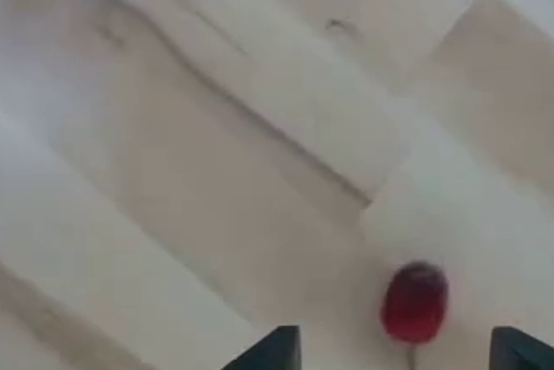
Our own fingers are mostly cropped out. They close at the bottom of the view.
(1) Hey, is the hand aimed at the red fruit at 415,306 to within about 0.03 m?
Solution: Yes.
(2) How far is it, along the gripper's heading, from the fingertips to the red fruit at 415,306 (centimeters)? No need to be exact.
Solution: 5 cm.
